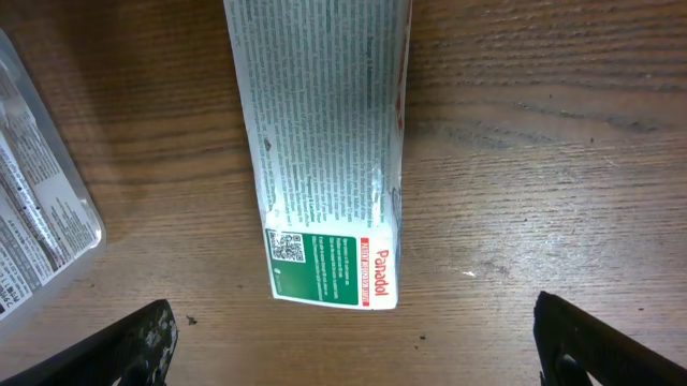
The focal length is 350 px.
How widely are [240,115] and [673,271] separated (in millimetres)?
193

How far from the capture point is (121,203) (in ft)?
0.54

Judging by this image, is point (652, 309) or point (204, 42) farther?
point (652, 309)

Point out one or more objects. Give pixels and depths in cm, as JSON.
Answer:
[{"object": "box", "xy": [322, 161], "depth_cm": 11.0}]

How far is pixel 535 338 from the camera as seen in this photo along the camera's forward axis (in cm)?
8.6

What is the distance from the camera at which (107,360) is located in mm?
65

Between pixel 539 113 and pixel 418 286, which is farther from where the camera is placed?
pixel 418 286

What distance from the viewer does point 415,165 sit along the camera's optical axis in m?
0.14

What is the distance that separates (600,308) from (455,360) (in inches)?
2.89

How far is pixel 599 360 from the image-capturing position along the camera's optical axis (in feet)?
0.21

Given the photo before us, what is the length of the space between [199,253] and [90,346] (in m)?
0.11

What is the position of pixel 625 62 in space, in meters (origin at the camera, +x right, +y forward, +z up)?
(0.096, 0.116, 0.043)

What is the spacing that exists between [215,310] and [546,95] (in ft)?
0.60

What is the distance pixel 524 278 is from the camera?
157mm

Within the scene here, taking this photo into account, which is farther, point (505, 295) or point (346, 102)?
point (505, 295)

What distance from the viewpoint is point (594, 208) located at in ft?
0.46

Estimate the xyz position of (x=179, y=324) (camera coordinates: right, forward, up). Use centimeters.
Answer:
(-4.2, 9.0, -3.4)

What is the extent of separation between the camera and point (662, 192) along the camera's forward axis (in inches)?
5.26
